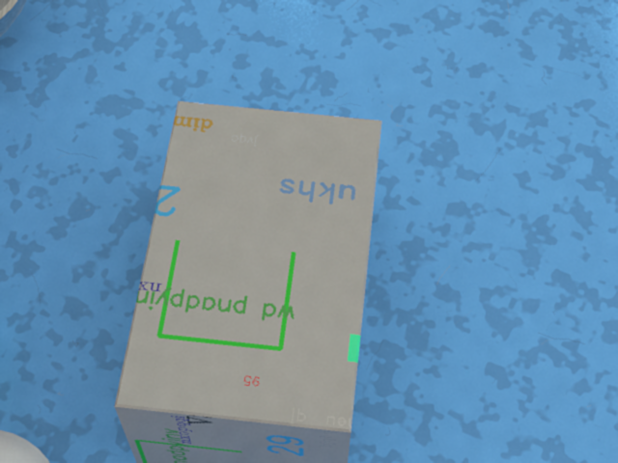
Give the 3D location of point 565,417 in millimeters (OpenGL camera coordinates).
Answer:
(101, -74, -456)

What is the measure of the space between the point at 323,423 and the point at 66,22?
0.863ft

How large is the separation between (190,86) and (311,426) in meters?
0.21

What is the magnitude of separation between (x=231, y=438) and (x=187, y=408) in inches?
0.97

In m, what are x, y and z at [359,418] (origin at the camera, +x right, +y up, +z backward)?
(0.020, -0.074, -0.455)

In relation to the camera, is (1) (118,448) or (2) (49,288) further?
(2) (49,288)

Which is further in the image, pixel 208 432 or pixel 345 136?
pixel 345 136

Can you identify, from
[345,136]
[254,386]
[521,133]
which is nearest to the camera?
[254,386]

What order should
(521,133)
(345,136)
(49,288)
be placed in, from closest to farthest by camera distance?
1. (345,136)
2. (49,288)
3. (521,133)

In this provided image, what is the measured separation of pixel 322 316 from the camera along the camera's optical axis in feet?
1.33

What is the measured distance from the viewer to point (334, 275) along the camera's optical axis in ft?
1.36

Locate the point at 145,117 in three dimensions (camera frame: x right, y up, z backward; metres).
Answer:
(-0.075, 0.052, -0.526)

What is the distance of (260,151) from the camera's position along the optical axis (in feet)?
1.45

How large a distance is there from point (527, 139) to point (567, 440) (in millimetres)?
142

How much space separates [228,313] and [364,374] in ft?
0.27

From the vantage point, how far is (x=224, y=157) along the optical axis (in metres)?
0.44

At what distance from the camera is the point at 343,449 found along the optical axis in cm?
40.2

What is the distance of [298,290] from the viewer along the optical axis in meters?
0.41

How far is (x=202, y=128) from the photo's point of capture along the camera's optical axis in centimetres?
44.6

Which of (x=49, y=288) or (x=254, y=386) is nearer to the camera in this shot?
(x=254, y=386)

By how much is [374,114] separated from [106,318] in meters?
0.15

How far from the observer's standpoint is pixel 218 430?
40.0 cm

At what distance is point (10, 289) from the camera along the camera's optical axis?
0.48 meters
